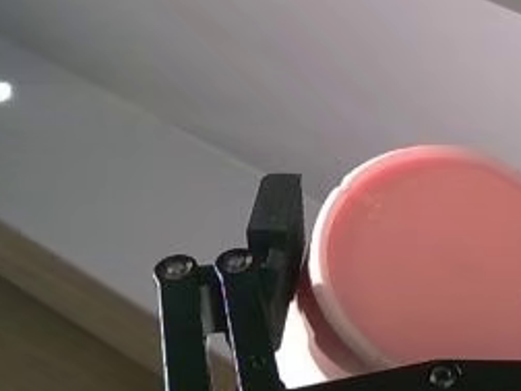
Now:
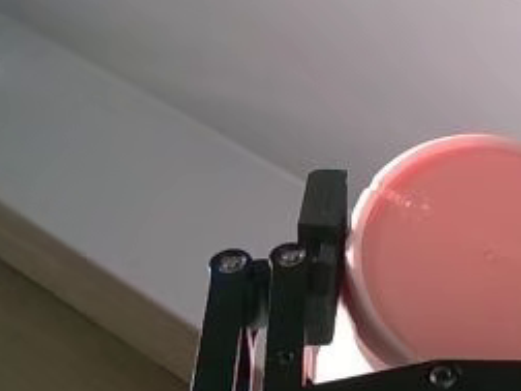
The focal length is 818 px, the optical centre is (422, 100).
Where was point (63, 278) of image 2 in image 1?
[79, 306]
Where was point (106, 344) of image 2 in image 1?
[125, 371]
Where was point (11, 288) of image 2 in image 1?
[29, 318]
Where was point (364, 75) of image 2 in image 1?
[368, 94]
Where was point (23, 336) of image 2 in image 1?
[43, 365]
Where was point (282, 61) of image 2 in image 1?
[286, 82]
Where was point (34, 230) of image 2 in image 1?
[49, 260]
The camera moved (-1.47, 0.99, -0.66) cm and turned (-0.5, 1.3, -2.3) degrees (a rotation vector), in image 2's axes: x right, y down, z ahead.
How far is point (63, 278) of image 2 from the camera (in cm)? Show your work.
Same point in image 1: (79, 306)
Lens distortion: small
Corrected for the turn = (79, 306) rotated by (0.5, -1.3, 2.3) degrees = (50, 286)
Parallax in x = 50 - 63 = -13 px
Pixels from centre = 50 - 422 = -372 px
Depth = (focal length * move right - pixels from centre * move ahead) / parallax = (818 * (-1.47) - (-372) * (-0.66)) / (-13) = (-1202.46 - 245.52) / (-13) = -1447.98 / (-13) = 111.4 cm
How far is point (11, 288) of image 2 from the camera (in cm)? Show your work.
Same point in image 1: (29, 318)
Lens distortion: small
Corrected for the turn = (29, 318) rotated by (0.5, -1.3, 2.3) degrees = (-2, 296)
Parallax in x = -2 - 11 = -13 px
Pixels from centre = -2 - 422 = -424 px
Depth = (focal length * move right - pixels from centre * move ahead) / parallax = (818 * (-1.47) - (-424) * (-0.66)) / (-13) = (-1202.46 - 279.84) / (-13) = -1482.3 / (-13) = 114.0 cm
